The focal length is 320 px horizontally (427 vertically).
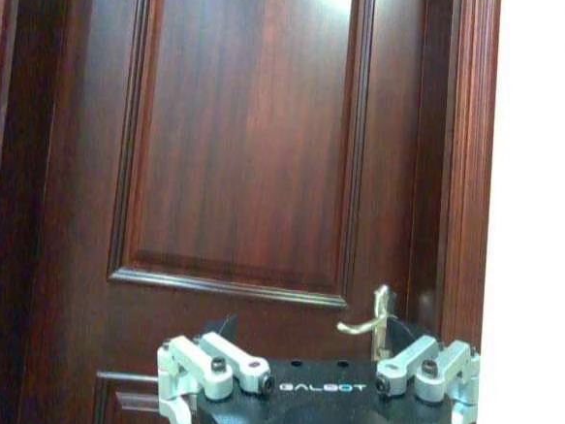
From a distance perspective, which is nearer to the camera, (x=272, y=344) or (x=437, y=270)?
(x=437, y=270)

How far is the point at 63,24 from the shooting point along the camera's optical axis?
0.545 m

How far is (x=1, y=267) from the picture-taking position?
18.13 inches

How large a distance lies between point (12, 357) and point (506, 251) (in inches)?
31.07

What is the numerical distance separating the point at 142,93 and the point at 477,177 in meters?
0.573

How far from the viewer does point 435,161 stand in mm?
535

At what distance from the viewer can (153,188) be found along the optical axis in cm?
55.5

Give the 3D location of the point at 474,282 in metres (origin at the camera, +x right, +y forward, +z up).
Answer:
(0.302, 0.478, -0.083)

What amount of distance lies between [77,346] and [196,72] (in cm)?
40.0

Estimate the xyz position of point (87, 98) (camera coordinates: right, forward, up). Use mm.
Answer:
(-330, 550, 144)

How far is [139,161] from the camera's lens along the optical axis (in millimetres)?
555

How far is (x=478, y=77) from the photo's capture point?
503 mm

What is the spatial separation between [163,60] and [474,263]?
583mm

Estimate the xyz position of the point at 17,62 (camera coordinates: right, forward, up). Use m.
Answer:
(-0.374, 0.466, 0.158)

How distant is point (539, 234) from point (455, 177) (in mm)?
171

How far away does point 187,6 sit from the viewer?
22.76 inches

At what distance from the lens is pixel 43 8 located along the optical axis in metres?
0.503

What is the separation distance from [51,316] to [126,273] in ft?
0.406

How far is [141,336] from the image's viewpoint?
21.03 inches

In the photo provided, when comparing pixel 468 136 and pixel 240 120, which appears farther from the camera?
pixel 240 120

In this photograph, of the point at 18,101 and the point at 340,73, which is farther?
the point at 340,73
